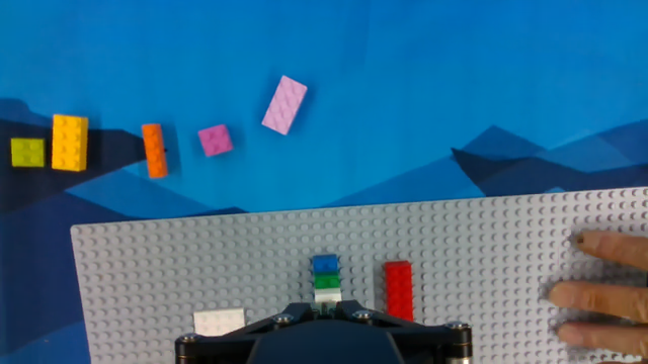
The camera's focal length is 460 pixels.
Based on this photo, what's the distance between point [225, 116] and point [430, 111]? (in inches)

They're about 5.2 inches apart.

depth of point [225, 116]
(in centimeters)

The camera is 28.8 centimeters from point [225, 116].

